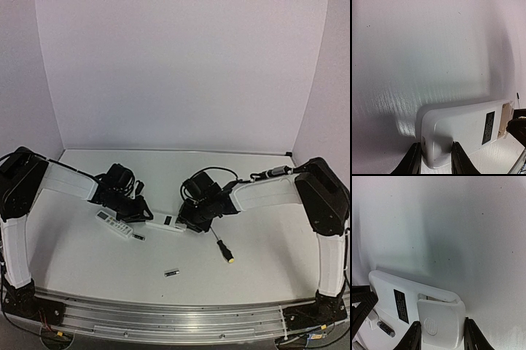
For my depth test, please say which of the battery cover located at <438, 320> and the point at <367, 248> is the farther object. point at <367, 248>
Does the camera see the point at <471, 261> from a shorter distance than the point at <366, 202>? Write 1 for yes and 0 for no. 1
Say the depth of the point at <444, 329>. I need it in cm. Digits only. 8.2
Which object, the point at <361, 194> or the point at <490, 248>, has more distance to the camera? point at <361, 194>
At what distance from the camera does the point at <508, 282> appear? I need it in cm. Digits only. 7.9
